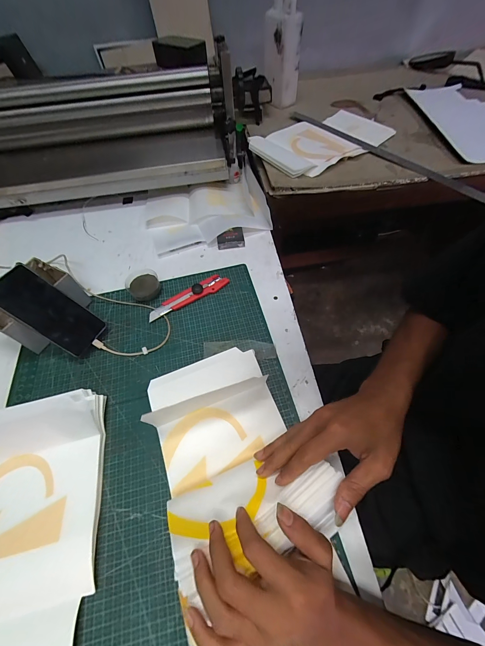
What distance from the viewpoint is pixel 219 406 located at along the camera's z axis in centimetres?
39.3

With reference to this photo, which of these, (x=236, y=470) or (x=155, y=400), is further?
(x=155, y=400)

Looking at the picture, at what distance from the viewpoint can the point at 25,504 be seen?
33.4 cm

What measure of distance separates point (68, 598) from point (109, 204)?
0.806m

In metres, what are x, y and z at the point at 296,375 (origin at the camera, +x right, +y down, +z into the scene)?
(0.088, 0.086, 0.428)

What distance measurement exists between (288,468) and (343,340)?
103.0 centimetres

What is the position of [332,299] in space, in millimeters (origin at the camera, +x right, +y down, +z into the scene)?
(453, -118, 1321)

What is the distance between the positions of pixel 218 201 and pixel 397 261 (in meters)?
1.074

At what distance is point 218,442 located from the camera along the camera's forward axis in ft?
1.221

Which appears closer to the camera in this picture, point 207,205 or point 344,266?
point 207,205

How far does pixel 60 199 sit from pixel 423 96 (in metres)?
1.132

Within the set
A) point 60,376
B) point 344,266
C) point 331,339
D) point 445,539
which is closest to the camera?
point 445,539

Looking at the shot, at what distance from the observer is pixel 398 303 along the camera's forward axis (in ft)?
4.179

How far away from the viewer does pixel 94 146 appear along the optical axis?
734mm

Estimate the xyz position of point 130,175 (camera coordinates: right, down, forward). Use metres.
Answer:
(-0.285, -0.379, 0.668)

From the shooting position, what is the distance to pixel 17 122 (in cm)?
73.9

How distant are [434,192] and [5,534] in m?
0.962

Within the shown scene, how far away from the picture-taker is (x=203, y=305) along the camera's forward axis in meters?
0.512

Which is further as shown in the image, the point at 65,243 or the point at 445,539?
the point at 65,243

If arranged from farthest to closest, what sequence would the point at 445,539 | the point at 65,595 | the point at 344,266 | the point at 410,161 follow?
the point at 344,266
the point at 410,161
the point at 445,539
the point at 65,595

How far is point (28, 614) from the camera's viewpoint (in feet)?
0.940

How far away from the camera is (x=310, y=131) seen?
67.8cm

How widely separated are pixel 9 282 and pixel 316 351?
106.1cm
